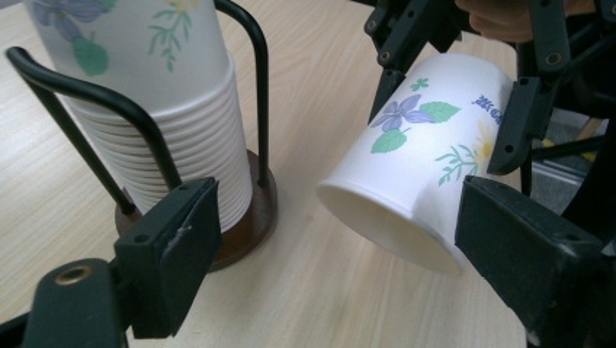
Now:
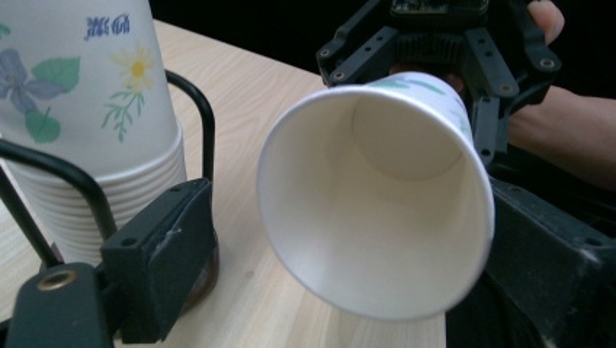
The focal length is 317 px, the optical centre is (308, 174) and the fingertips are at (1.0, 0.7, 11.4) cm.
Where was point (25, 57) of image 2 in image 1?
out of view
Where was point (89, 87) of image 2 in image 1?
[130, 5]
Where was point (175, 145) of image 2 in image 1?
[227, 78]
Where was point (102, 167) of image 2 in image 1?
[155, 100]
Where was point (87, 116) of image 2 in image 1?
[133, 41]
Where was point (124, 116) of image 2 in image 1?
[171, 41]
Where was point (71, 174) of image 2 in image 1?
[126, 109]
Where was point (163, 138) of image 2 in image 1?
[214, 68]
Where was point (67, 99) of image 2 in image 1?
[109, 20]
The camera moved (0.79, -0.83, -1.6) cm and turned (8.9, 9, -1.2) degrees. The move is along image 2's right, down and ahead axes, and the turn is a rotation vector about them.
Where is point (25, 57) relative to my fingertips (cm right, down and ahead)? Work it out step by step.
Same point in image 1: out of view, so can't triangulate
Depth by eye: about 9.9 cm
Right of the camera = (x - centre x) * depth / focal length = (25 - 308) * 9.9 / 317 = -8.8 cm
Down from the camera = (y - centre y) * depth / focal length = (57 - 174) * 9.9 / 317 = -3.7 cm
Offset = (right, down, depth) - fingertips = (-8.8, -3.7, 9.9) - (1.0, 0.7, 11.4) = (-9.8, -4.4, -1.5) cm
Would the fingertips close on that exact spot? no
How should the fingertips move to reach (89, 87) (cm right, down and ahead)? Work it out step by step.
Same point in image 1: (130, 5)
Lens distortion: small
Corrected for the turn = (130, 5) rotated by (-8.9, -9, 1.2) degrees = (77, 46)
Disparity in y = 46 - 87 = -41 px
Pixels from centre = 46 - 174 = -128 px
Depth = (focal length * move down - pixels from centre * move ahead) / disparity = (317 * (-0.83) - (-128) * (-1.6)) / (-41) = (-263.11 - 204.8) / (-41) = -467.91 / (-41) = 11.4 cm
Right of the camera = (x - centre x) * depth / focal length = (89 - 308) * 11.4 / 317 = -7.9 cm
Down from the camera = (y - centre y) * depth / focal length = (87 - 174) * 11.4 / 317 = -3.1 cm
Offset = (right, down, depth) - fingertips = (-7.9, -3.1, 11.4) - (1.0, 0.7, 11.4) = (-8.9, -3.8, 0.0) cm
Would the fingertips close on that exact spot? no
